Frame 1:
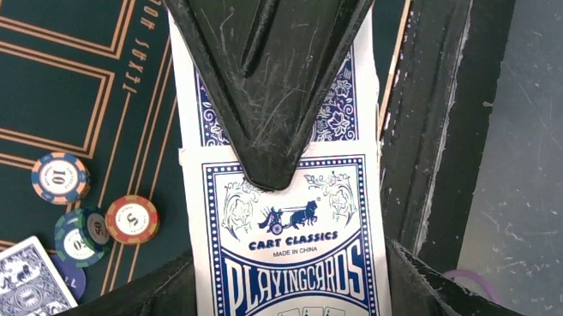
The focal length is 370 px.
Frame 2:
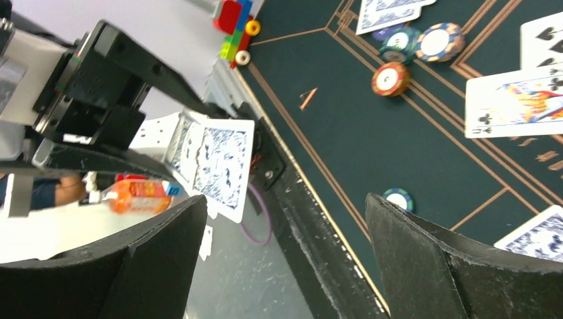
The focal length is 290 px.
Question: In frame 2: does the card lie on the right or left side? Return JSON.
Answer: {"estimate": "right"}

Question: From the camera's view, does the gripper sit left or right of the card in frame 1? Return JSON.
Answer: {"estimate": "right"}

